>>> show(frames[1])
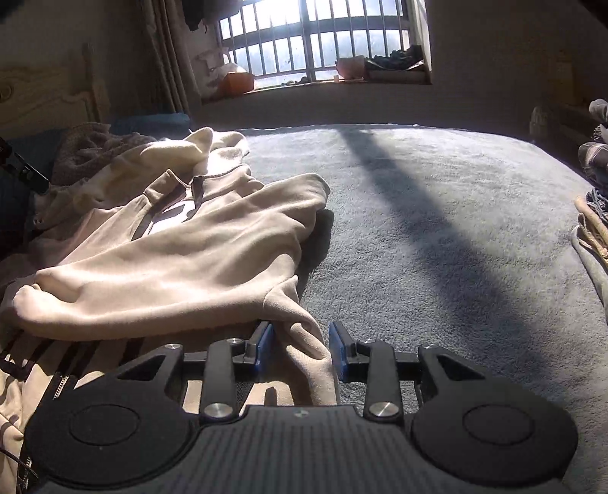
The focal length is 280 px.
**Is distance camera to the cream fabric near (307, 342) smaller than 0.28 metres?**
yes

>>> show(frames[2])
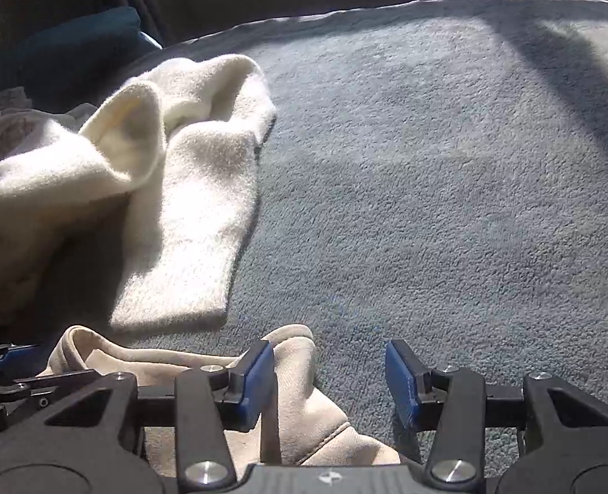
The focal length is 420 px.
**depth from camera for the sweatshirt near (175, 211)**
around 0.304 metres

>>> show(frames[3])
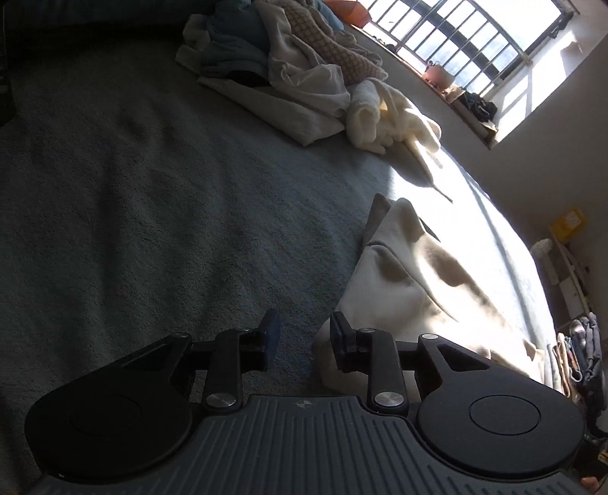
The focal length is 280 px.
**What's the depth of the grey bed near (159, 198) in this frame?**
around 0.201 metres

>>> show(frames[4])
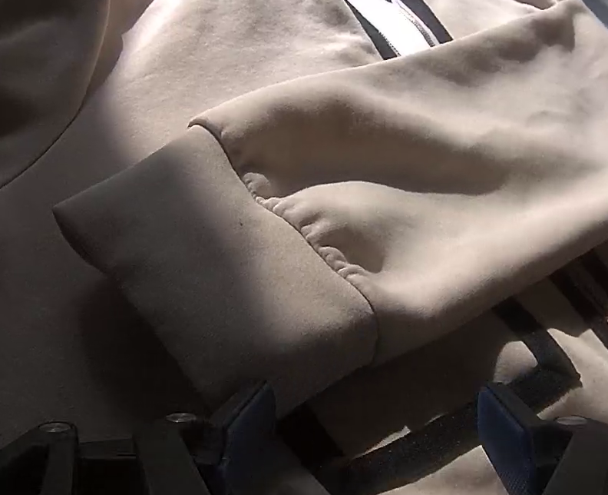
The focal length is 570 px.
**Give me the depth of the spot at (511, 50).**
around 0.374 metres

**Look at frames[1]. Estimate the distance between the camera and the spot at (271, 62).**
around 1.947 metres

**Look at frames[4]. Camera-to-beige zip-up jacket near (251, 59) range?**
around 0.305 metres

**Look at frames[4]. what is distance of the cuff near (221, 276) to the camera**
around 0.187 metres

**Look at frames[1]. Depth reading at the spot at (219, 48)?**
around 1.899 metres

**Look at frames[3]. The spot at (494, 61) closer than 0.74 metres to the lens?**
no

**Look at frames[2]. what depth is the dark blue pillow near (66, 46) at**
around 0.610 metres

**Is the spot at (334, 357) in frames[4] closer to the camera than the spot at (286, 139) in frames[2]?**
yes

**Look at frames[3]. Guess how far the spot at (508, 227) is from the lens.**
around 0.956 metres

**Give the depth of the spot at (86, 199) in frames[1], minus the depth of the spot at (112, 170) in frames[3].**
0.272 metres

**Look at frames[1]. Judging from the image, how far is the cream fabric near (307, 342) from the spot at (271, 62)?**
around 2.491 metres

